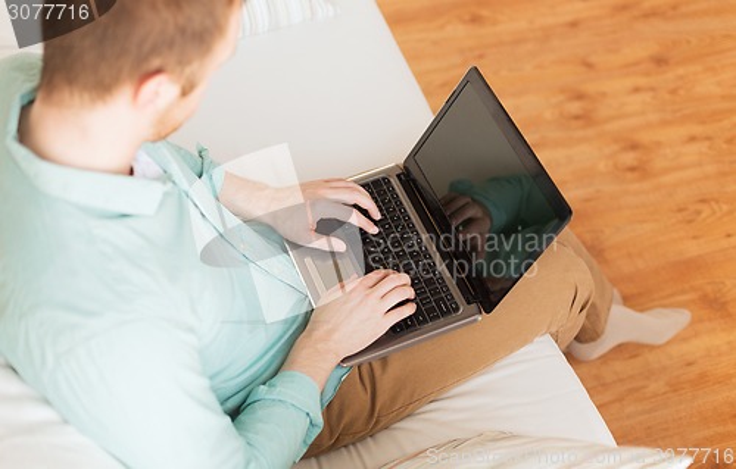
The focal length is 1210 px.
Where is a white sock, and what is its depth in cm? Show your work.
Location: (633, 330)
Endpoints: (567, 349), (689, 312)
Size in pixels = √((689 - 567)² + (349 - 312)²) = 127 px
Real size ≈ 23.2 cm
Distance from the camera = focal length × real size / size in pixels = 1210 × 23.2 / 127 = 221.0 cm
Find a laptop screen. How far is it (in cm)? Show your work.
Location: (485, 191)
Endpoints: (458, 86), (511, 285)
Size in pixels = √((511 - 458)² + (285 - 86)²) = 206 px
Real size ≈ 30.8 cm
Distance from the camera = focal length × real size / size in pixels = 1210 × 30.8 / 206 = 180.9 cm
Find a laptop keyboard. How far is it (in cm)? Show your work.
Location: (405, 258)
Endpoints: (370, 181), (434, 321)
Size in pixels = √((434 - 370)² + (321 - 181)²) = 154 px
Real size ≈ 23.6 cm
Distance from the camera = focal length × real size / size in pixels = 1210 × 23.6 / 154 = 185.4 cm
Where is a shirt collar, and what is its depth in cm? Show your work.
Location: (81, 178)
Endpoints: (6, 135), (153, 213)
Size in pixels = √((153 - 6)² + (213 - 135)²) = 166 px
Real size ≈ 19.2 cm
Distance from the camera = focal length × real size / size in pixels = 1210 × 19.2 / 166 = 140.0 cm
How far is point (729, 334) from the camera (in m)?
2.272
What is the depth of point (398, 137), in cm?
205.3
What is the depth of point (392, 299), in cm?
175.2
